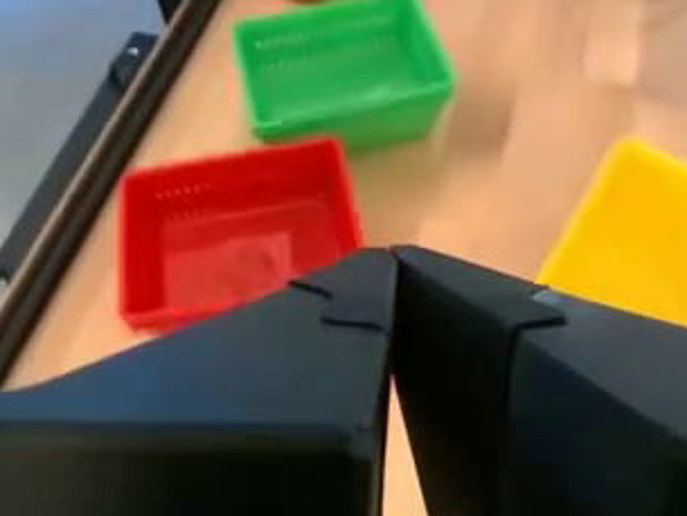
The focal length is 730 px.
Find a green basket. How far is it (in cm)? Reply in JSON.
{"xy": [345, 66], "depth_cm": 63.4}
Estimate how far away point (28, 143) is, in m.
1.835
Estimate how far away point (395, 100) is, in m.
0.534
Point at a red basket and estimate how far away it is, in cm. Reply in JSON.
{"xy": [239, 219], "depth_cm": 55.4}
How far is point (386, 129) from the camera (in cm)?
57.0
